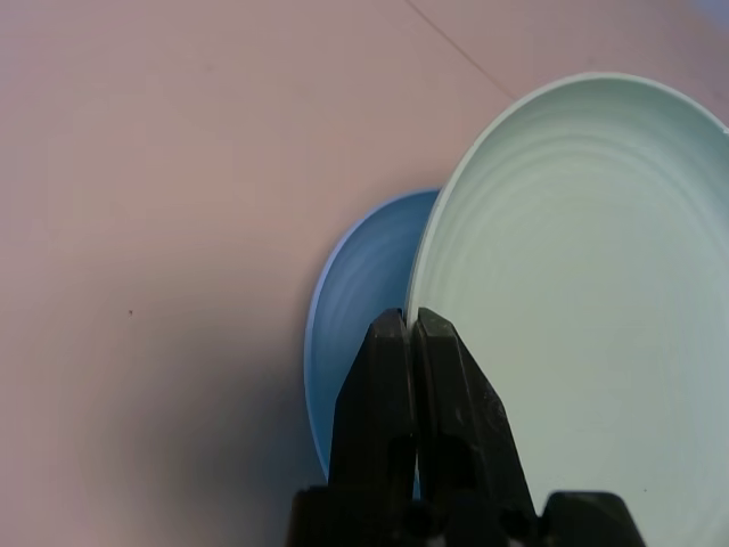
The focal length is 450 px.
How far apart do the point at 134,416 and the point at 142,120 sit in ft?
0.423

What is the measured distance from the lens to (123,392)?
14.8 cm

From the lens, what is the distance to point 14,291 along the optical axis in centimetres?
14.8

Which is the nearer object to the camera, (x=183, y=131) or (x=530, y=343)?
(x=530, y=343)

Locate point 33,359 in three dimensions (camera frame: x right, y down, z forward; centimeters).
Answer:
(-10.6, 2.7, 14.2)

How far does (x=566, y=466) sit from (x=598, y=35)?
1.642ft

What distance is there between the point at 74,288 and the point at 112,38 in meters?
0.131

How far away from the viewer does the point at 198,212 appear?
0.622 feet

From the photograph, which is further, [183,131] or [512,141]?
[183,131]

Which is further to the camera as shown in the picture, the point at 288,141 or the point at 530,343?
the point at 288,141

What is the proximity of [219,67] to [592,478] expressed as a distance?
25.0 cm

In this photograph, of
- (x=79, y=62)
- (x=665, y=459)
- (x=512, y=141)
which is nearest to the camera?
(x=512, y=141)

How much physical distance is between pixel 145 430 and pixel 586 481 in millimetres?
152

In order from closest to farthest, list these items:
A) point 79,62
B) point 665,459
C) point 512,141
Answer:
point 512,141
point 665,459
point 79,62

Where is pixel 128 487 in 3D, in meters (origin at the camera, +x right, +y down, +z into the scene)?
(-0.074, 0.066, 0.137)

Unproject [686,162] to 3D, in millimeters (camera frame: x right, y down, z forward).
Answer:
(120, -42, 166)

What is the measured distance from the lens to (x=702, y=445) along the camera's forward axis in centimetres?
16.9

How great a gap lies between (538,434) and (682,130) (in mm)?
120

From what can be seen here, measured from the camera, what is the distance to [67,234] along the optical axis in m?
0.163

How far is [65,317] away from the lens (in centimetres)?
15.1

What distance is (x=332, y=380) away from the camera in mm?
173

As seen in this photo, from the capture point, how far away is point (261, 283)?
18.7 cm

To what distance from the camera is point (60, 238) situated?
0.162 metres
